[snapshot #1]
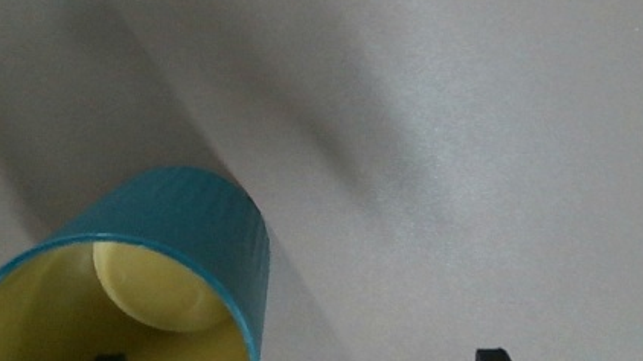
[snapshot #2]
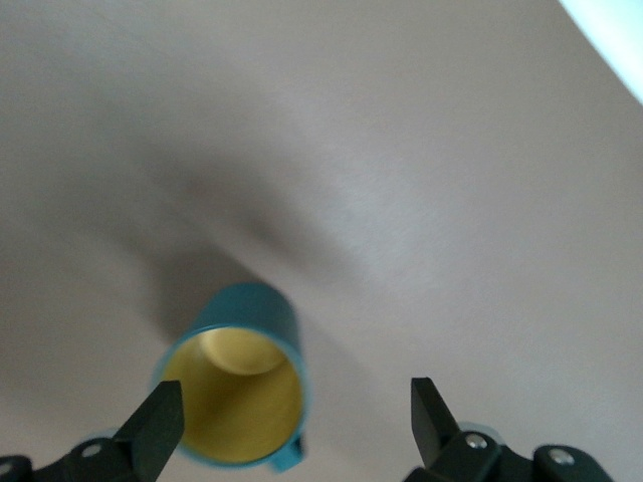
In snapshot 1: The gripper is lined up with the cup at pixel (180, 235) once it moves 3.4 centimetres left and 3.4 centimetres up.
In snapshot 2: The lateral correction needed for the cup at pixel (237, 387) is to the left.
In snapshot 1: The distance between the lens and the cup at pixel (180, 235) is 16.3 centimetres.
